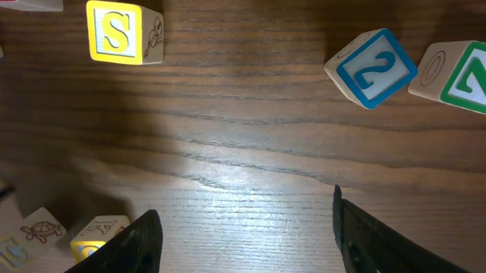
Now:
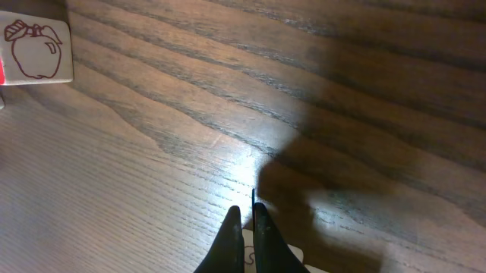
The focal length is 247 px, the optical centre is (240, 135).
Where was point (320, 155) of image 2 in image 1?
[75, 160]
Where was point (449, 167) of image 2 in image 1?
[121, 150]
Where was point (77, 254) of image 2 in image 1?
out of view
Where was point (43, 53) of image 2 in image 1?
out of view
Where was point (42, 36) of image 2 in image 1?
out of view
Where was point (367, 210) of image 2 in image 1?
[106, 179]
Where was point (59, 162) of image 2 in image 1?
out of view
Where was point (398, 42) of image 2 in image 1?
[76, 106]
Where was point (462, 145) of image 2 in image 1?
[119, 140]
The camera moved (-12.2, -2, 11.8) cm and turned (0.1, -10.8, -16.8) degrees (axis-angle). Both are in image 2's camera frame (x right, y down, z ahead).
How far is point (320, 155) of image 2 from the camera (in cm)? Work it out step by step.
In image 1: (75, 160)
Lens distortion: small
Corrected for the turn = (75, 160) rotated by (-0.1, 10.8, 16.8) degrees = (135, 120)
Disparity in x = 135 - 320 = -185 px
Pixels from centre = 135 - 240 = -105 px
Depth = (focal length * move right - pixels from centre * move ahead) / disparity = (247 * (-12.2) - (-105) * 11.8) / (-185) = (-3013.4 - (-1239)) / (-185) = -1774.4 / (-185) = 9.6 cm
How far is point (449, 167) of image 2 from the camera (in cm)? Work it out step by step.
In image 1: (121, 150)
Lens distortion: small
Corrected for the turn = (121, 150) rotated by (-0.1, 10.8, 16.8) degrees = (174, 123)
Disparity in x = 174 - 449 = -275 px
Pixels from centre = 174 - 240 = -66 px
Depth = (focal length * move right - pixels from centre * move ahead) / disparity = (247 * (-12.2) - (-66) * 11.8) / (-275) = (-3013.4 - (-778.8)) / (-275) = -2234.6 / (-275) = 8.1 cm
